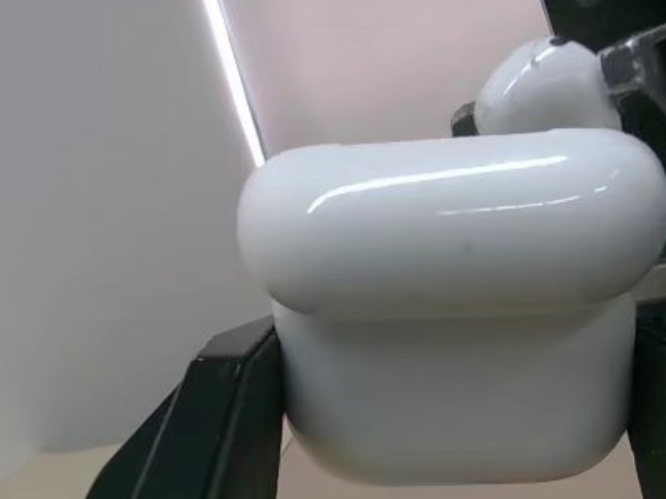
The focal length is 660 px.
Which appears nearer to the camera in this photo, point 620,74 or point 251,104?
point 620,74

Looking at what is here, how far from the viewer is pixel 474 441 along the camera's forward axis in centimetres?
8.6

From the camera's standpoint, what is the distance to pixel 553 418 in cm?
8.3

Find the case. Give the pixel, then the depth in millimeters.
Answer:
[459,307], 77 millimeters

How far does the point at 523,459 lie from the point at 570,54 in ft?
0.214

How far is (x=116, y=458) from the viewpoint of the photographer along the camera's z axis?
0.066m

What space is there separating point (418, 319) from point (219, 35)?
1.116m

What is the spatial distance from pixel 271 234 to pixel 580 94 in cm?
5.6

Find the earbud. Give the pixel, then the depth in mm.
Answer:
[548,84], 105 mm

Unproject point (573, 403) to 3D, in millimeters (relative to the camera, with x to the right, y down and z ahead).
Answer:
(31, 20, 82)

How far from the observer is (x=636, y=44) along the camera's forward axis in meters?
0.097

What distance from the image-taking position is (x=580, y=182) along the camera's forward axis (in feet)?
0.234

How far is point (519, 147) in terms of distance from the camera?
0.076 m

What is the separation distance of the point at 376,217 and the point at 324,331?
2.0 cm

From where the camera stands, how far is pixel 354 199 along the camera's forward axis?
0.249 feet

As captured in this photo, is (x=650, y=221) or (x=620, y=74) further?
(x=620, y=74)

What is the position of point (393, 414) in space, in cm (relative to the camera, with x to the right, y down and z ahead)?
(0.8, 2.3, 8.8)

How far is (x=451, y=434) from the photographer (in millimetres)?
87

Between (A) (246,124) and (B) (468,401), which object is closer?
(B) (468,401)
